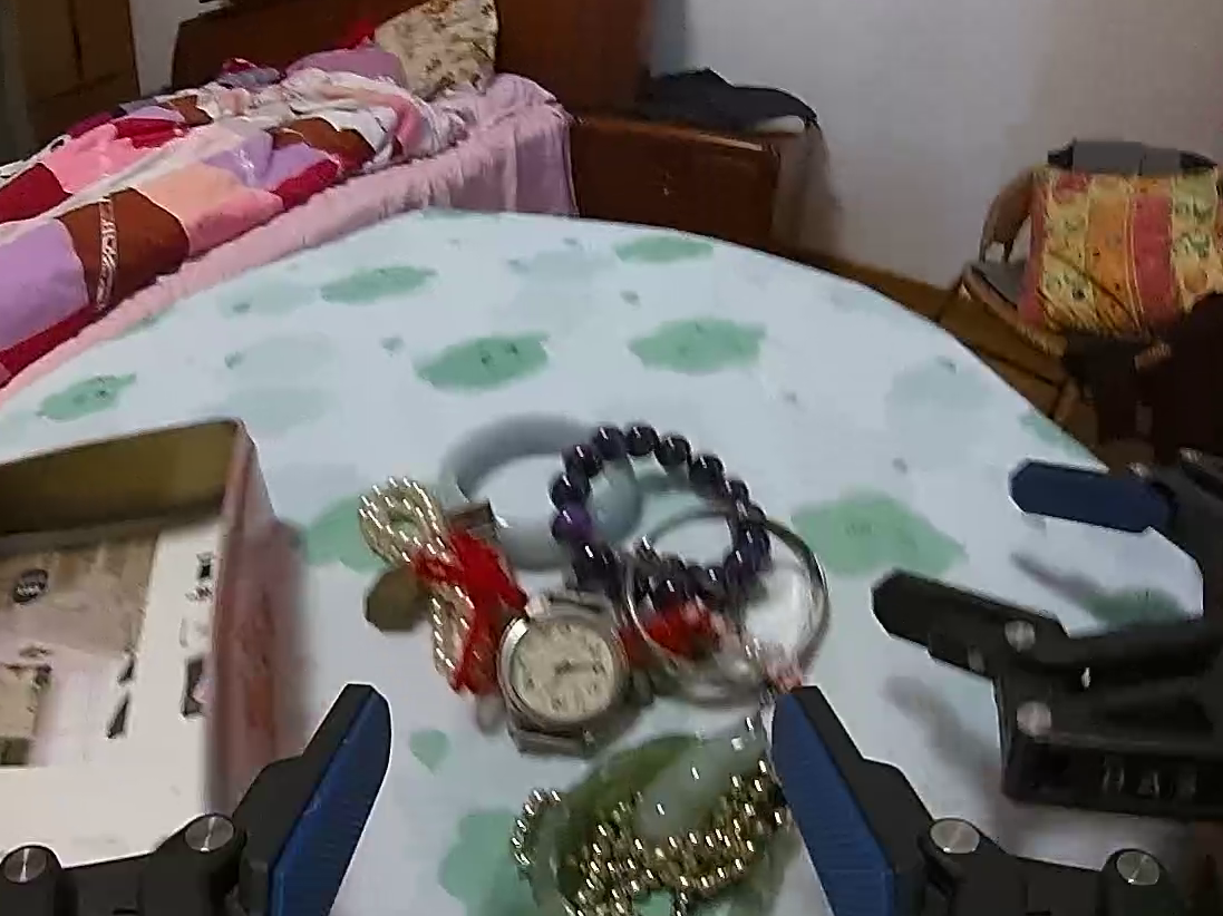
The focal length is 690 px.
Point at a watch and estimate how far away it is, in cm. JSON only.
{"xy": [561, 656], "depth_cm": 18.6}
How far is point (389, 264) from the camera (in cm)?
40.9
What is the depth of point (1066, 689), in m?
0.108
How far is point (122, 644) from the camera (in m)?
0.196
